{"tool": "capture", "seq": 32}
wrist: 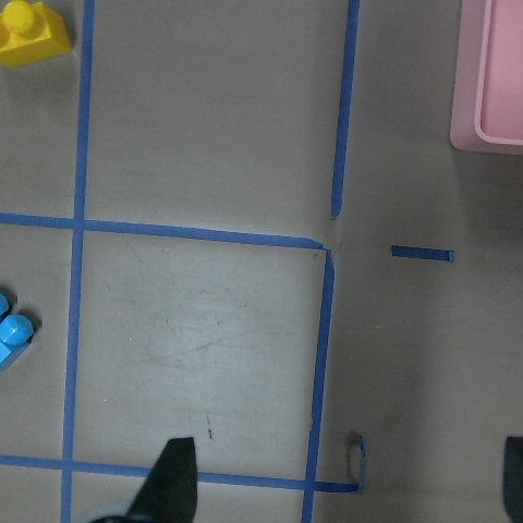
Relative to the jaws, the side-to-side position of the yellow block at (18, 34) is 258 millimetres left.
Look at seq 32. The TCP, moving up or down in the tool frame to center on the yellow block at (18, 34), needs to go 216 millimetres up.
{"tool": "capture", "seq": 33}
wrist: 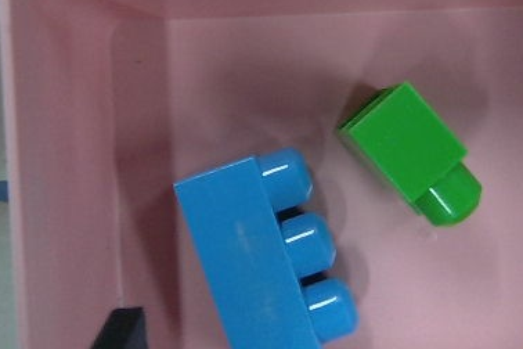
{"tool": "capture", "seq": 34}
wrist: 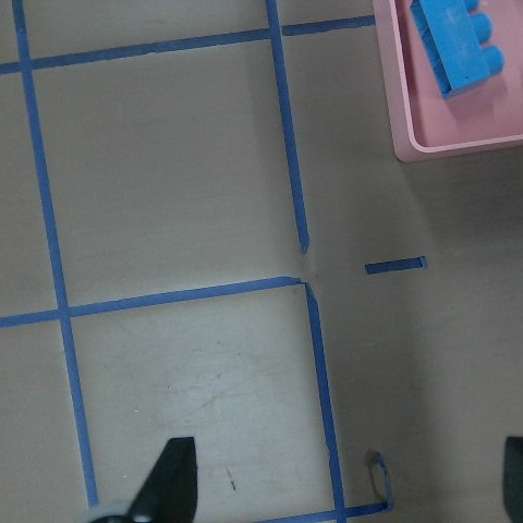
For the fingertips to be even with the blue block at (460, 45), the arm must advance 326 millimetres.
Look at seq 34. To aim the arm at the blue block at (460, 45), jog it 117 millimetres right and 221 millimetres up.
